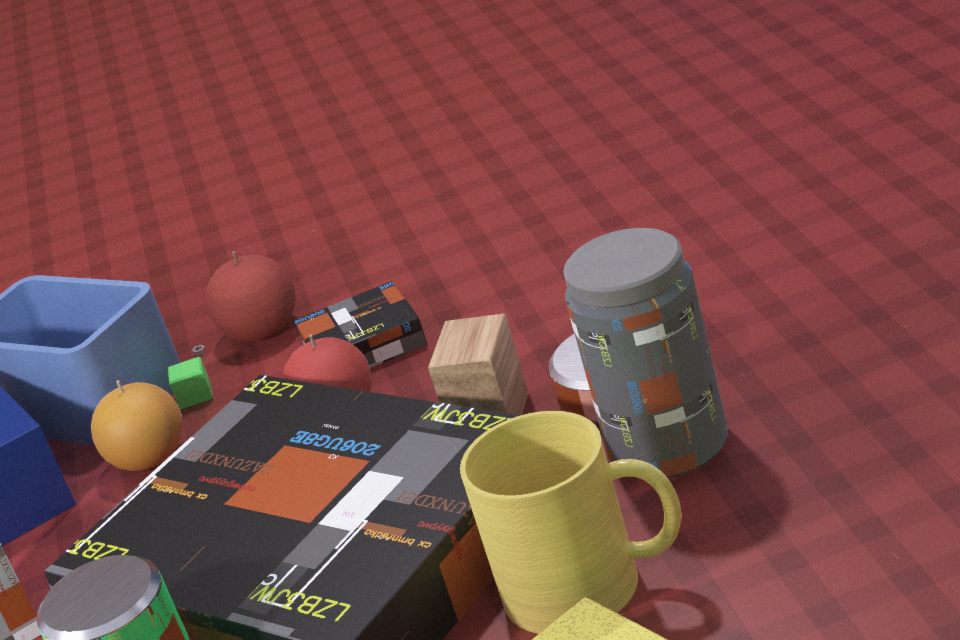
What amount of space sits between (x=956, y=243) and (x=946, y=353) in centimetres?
14.5

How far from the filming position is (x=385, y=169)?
5.511 ft

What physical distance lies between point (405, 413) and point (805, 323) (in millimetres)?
299

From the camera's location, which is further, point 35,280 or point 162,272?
point 162,272

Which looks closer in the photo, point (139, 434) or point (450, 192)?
point (139, 434)

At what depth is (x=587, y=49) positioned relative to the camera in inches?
71.07

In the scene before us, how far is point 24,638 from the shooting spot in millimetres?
1171

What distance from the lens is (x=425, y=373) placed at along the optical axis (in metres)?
1.339

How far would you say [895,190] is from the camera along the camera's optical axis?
1.393 metres

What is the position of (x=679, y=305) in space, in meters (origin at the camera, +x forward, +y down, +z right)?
(1.089, -0.009, 0.123)

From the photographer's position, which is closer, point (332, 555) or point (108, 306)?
point (332, 555)

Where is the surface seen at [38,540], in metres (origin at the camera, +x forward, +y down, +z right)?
(1.279, 0.160, -0.320)

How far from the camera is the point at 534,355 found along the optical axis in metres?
1.321

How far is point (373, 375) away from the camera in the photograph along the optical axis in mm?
1356

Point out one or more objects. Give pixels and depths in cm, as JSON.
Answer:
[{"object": "box", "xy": [309, 518], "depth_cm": 111.1}, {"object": "cube", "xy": [190, 383], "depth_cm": 137.7}]

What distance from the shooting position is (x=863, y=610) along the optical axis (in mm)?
994

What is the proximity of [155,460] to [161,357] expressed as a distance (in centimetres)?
12.2

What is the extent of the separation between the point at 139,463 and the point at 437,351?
0.248 meters
